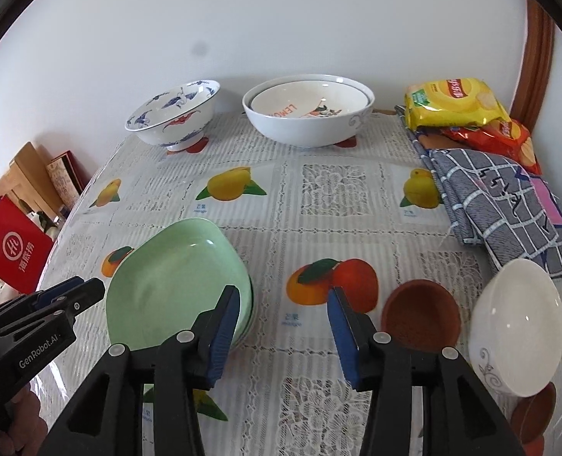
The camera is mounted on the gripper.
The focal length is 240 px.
The depth gap between the spot at pixel 360,113 and the farther spot at pixel 172,104 is 0.134 meters.
Between the spot at pixel 326,325 and the spot at pixel 99,227, the distance is 0.334 meters.
Between the spot at pixel 326,325 and the spot at pixel 212,320, the one that lies farther from the camera is the spot at pixel 326,325.
Between the spot at pixel 187,344 and the spot at pixel 99,227, the object deeper in the scene is the spot at pixel 99,227.
The camera sees the spot at pixel 336,126 at a depth of 0.258 meters.
